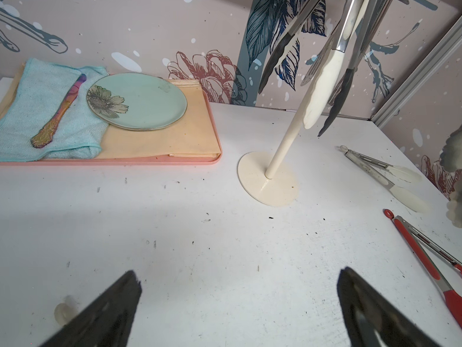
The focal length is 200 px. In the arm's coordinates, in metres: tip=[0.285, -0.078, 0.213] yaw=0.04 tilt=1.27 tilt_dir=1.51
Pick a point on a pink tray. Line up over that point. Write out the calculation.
Pink tray: at (156, 160)
Where the gripper would land: (185, 338)
Error right in the image ≈ -0.095 m
Error up in the image ≈ 0.239 m
Image right, in the arm's axes = (cos(yaw), sin(yaw)) = (cos(0.04), sin(0.04)) = (0.999, 0.040)
Image up, in the arm's axes = (-sin(yaw), cos(yaw)) = (-0.040, 0.999)
Move = error right * image right + error up * image up = -0.095 * (0.999, 0.040) + 0.239 * (-0.040, 0.999) = (-0.104, 0.235) m
Goal = tip + move = (0.285, -0.078) + (-0.104, 0.235) = (0.181, 0.157) m
Length of the move = sqrt((-0.104)^2 + 0.235^2) = 0.257 m
Lined up before the move (within 0.02 m)? 0.257 >= 0.02, so no
